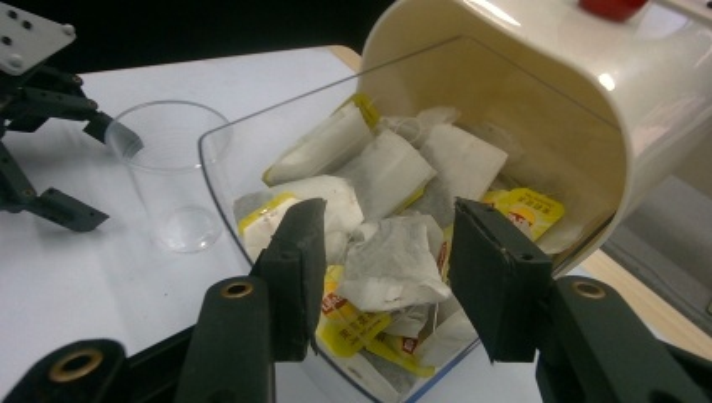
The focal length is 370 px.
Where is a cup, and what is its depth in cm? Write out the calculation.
Pixel: (155, 133)
Edges: (159, 243), (169, 102)
Apparent size = √((169 − 159)² + (243 − 102)²) = 141 px
Real size ≈ 9.9 cm
Depth = focal length × real size ÷ apparent size = 370 × 9.9 ÷ 141 = 26.0 cm
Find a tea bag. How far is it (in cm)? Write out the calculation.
Pixel: (388, 172)
Edges: (357, 201), (416, 150)
Apparent size = √((416 − 357)² + (201 − 150)²) = 78 px
Real size ≈ 3.7 cm
Depth = focal length × real size ÷ apparent size = 370 × 3.7 ÷ 78 = 17.6 cm
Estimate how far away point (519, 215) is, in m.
0.164
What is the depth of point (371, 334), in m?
0.140
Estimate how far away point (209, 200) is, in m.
0.234
